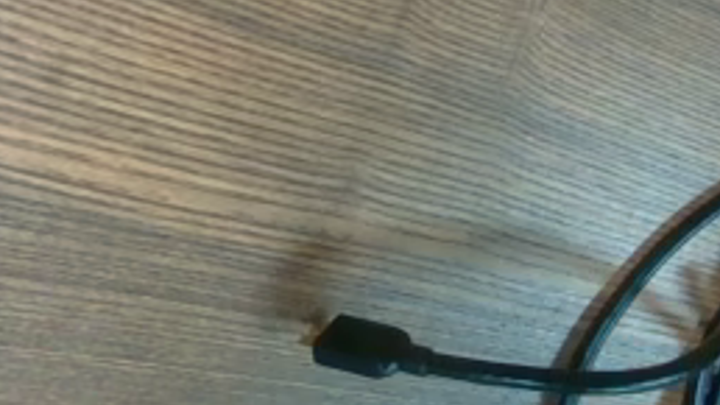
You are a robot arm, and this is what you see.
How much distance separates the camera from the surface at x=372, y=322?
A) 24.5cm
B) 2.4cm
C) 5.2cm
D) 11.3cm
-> A) 24.5cm
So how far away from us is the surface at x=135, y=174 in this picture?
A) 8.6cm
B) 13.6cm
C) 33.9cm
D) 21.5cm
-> D) 21.5cm
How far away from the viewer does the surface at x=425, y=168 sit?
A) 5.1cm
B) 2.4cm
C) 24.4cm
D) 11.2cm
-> C) 24.4cm
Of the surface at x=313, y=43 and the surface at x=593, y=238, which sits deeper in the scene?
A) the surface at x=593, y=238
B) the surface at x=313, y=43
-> A) the surface at x=593, y=238
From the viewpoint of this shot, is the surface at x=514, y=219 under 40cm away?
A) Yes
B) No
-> A) Yes
